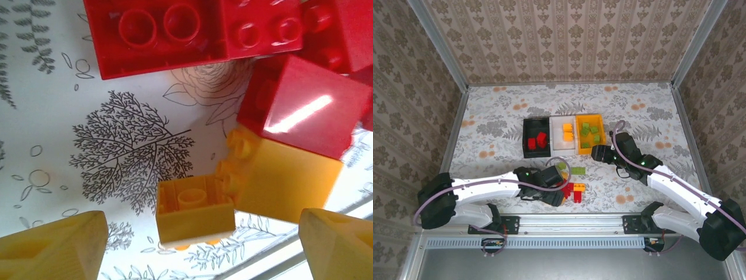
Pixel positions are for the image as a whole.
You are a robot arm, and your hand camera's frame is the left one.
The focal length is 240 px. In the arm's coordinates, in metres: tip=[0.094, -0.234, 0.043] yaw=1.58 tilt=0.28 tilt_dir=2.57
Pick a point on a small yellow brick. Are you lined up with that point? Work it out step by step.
Small yellow brick: pixel (194, 209)
Spot straight below the gripper: (203, 218)
Gap right in the picture ~ -0.004 m
Gap up in the picture ~ 0.004 m
Picture right, in the arm's axes = (cos(yaw), sin(yaw)) = (cos(1.58), sin(1.58)) = (-0.009, 1.000)
Picture up, in the arm's axes = (-sin(yaw), cos(yaw)) = (-1.000, -0.009)
Move = gap right * picture right + gap up * picture up = -0.004 * (-0.009, 1.000) + 0.004 * (-1.000, -0.009) = (-0.004, -0.004) m
Target = tip + move = (0.094, -0.234) + (-0.004, -0.004) = (0.090, -0.238) m
Length of the move = sqrt((-0.004)**2 + (-0.004)**2) = 0.006 m
Lined up (within 0.02 m)? 0.006 < 0.02, so yes
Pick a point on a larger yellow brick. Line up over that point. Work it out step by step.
Larger yellow brick: pixel (290, 184)
Spot straight below the gripper: (203, 218)
Gap right in the picture ~ 0.036 m
Gap up in the picture ~ 0.012 m
Picture right, in the arm's axes = (cos(yaw), sin(yaw)) = (cos(1.58), sin(1.58)) = (-0.009, 1.000)
Picture up, in the arm's axes = (-sin(yaw), cos(yaw)) = (-1.000, -0.009)
Move = gap right * picture right + gap up * picture up = 0.036 * (-0.009, 1.000) + 0.012 * (-1.000, -0.009) = (-0.012, 0.036) m
Target = tip + move = (0.094, -0.234) + (-0.012, 0.036) = (0.082, -0.198) m
Length of the move = sqrt((-0.012)**2 + 0.036**2) = 0.038 m
Already lined up (within 0.02 m)? 0.038 >= 0.02, so no
